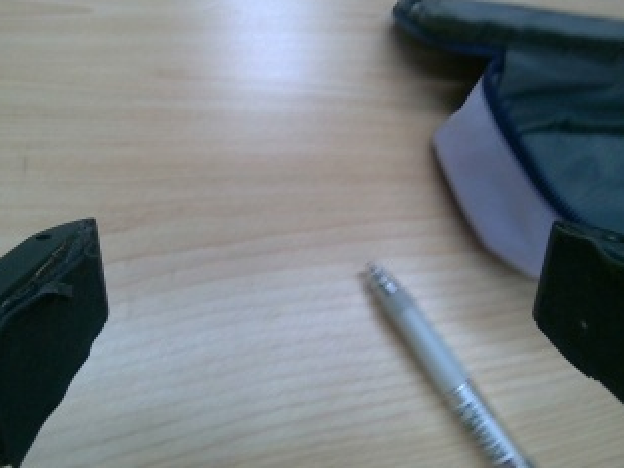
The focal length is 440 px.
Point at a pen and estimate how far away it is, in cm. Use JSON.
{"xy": [448, 372], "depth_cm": 15.1}
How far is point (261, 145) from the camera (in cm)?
20.6
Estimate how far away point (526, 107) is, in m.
0.227
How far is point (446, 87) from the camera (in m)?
0.252
